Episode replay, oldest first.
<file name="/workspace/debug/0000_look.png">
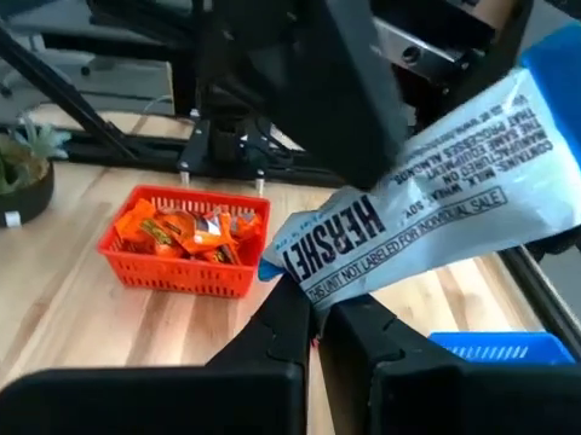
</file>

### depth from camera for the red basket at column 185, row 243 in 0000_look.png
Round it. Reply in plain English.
The red basket at column 185, row 243 in 0000_look.png sits 37 cm from the camera.

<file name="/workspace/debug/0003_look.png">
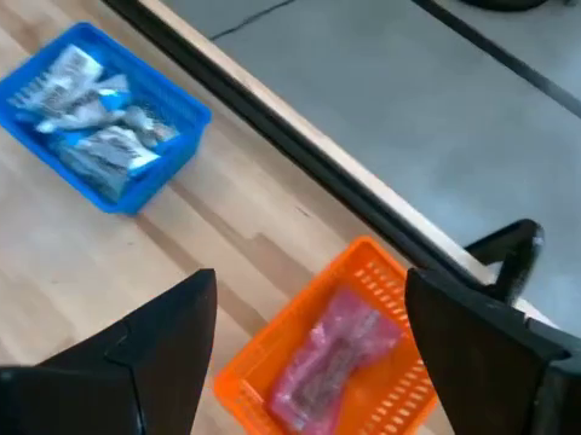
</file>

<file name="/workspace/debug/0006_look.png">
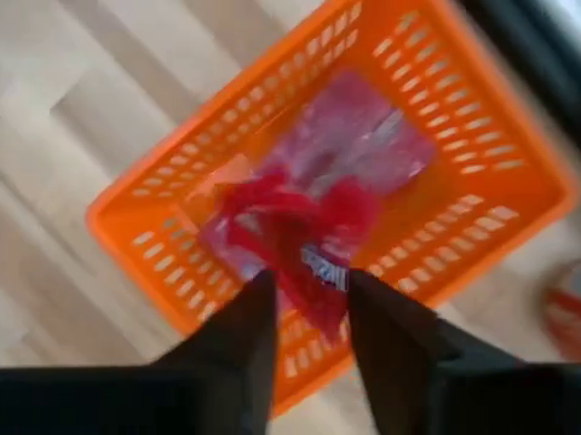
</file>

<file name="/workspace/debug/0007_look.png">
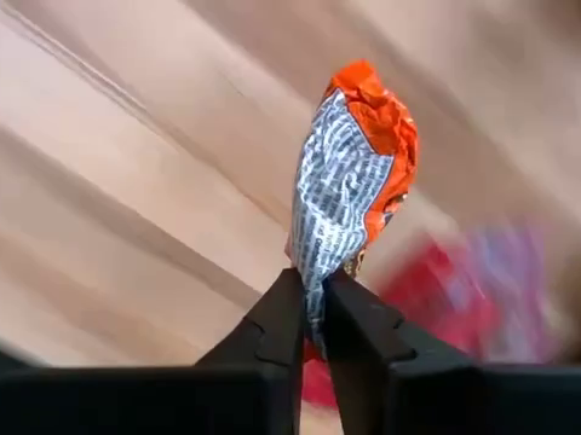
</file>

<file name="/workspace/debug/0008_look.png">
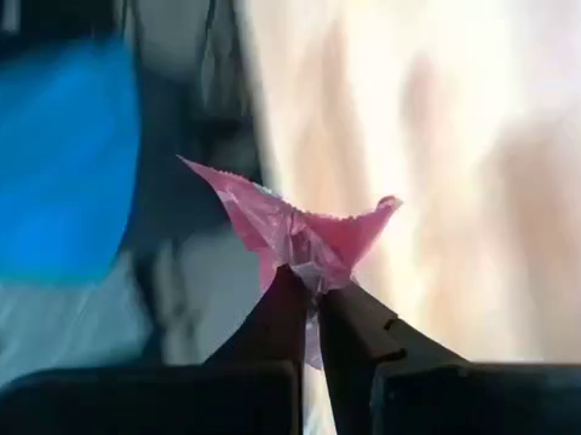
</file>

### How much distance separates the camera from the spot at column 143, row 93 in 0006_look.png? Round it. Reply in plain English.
Seen from the camera, the spot at column 143, row 93 in 0006_look.png lies at a depth of 20 cm.

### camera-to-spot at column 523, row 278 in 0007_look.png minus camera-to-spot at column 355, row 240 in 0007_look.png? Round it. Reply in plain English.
Along the viewing axis, the spot at column 523, row 278 in 0007_look.png lies beyond the spot at column 355, row 240 in 0007_look.png by 12 cm.

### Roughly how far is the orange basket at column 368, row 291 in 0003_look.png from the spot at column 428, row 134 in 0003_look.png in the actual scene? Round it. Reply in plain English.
The distance from the orange basket at column 368, row 291 in 0003_look.png to the spot at column 428, row 134 in 0003_look.png is 124 cm.

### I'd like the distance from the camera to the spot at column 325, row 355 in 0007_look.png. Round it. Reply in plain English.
Measured from the camera, the spot at column 325, row 355 in 0007_look.png is 10 cm away.

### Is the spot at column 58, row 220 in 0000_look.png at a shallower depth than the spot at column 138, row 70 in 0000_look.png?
Yes

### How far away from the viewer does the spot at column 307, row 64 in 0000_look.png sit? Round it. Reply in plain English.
The camera sees the spot at column 307, row 64 in 0000_look.png at a depth of 8 cm.

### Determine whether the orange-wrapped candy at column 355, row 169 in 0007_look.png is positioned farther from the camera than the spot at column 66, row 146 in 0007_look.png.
No

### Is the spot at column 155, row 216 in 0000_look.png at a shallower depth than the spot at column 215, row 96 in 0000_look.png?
Yes

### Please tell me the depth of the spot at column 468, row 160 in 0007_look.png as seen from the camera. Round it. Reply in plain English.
The camera sees the spot at column 468, row 160 in 0007_look.png at a depth of 19 cm.

